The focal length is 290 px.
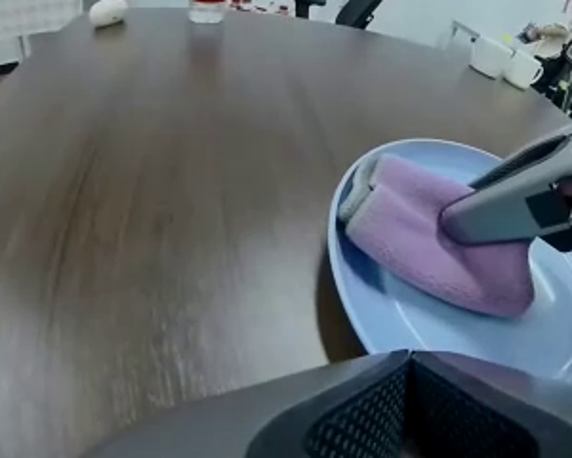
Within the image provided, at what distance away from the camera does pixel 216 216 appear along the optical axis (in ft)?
0.660

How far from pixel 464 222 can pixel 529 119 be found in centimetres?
52.4

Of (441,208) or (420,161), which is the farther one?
(420,161)

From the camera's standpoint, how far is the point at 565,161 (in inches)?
3.43

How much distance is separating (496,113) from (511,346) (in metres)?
0.449

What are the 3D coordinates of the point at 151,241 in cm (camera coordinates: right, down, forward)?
(-8.2, 0.8, 18.5)

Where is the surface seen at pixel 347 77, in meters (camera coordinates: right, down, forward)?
(0.076, -0.217, 0.381)

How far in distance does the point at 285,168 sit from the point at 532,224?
0.604 ft

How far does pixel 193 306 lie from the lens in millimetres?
161

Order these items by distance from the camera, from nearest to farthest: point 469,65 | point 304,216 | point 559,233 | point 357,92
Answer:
point 559,233
point 304,216
point 357,92
point 469,65

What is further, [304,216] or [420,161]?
[420,161]

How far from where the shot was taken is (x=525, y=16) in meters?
1.918

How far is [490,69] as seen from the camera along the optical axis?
22.51 inches

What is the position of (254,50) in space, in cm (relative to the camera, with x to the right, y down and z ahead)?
(-6.1, -25.6, 40.4)

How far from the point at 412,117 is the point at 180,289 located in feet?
1.043

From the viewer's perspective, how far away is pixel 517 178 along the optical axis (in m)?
0.112

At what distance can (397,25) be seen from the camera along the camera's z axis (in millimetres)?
2121

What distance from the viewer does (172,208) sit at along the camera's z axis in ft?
0.665

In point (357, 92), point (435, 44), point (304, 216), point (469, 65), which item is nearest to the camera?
point (304, 216)

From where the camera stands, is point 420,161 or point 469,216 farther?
point 420,161

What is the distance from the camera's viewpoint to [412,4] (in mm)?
1985

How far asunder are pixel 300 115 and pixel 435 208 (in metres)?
0.187

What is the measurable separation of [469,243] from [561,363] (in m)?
0.119
